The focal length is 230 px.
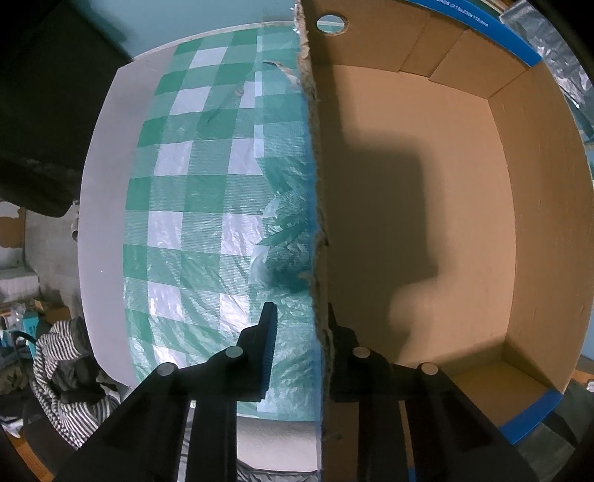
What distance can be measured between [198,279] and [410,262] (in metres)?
0.164

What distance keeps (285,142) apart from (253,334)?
136 millimetres

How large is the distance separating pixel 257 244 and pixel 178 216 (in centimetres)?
7.0

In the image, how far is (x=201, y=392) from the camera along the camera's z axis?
57 mm

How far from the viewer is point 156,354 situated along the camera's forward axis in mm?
167

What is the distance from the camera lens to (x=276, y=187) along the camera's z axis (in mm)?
159

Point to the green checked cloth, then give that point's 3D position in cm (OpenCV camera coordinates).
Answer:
(208, 208), at (-6.6, -3.1, 16.2)

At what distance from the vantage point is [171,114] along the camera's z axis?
0.159 meters

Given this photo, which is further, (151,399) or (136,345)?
(136,345)

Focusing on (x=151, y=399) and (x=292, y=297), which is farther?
(x=292, y=297)

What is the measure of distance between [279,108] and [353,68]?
8.3cm

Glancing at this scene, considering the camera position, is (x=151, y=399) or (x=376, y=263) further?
(x=376, y=263)

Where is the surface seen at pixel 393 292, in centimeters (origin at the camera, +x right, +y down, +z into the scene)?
(7.5, 3.3, 15.9)

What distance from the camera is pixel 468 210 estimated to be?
0.155 m

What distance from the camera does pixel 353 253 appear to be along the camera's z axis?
0.521ft

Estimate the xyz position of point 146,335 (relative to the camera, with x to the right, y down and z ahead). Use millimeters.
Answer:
(-137, 80, 167)

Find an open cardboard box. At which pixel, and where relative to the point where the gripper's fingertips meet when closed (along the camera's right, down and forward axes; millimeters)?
[464,156], offset (156, -120, 23)

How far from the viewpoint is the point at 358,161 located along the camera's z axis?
0.513 ft

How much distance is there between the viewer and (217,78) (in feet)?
0.515
